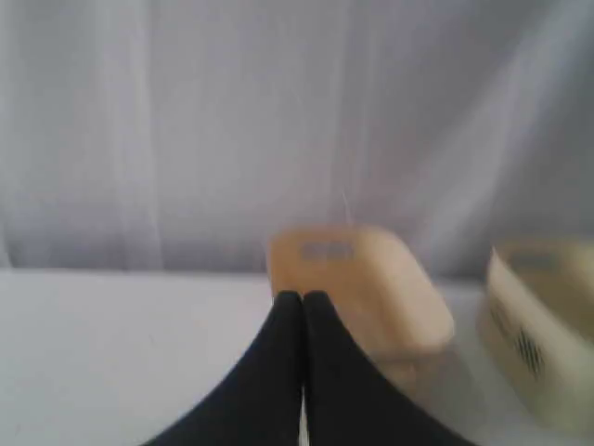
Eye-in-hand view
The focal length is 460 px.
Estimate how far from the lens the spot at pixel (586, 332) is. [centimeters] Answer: 62.4 cm
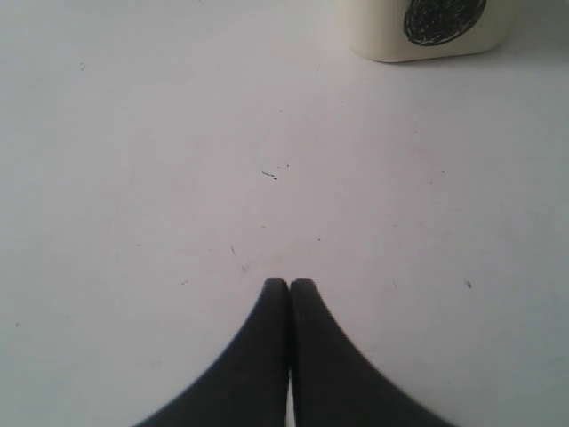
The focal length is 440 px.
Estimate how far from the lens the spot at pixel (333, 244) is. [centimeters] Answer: 29.6 cm
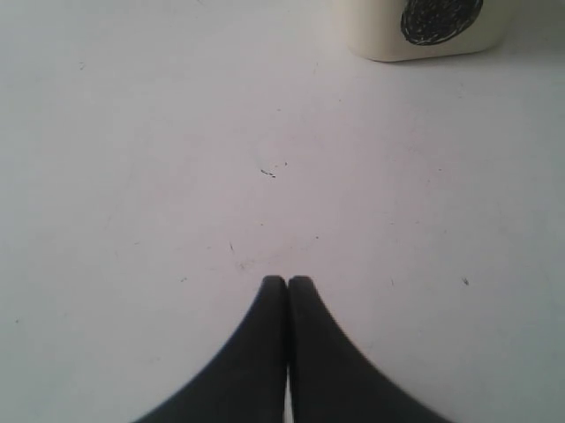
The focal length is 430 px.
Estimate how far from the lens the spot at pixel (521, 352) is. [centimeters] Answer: 23.3 cm
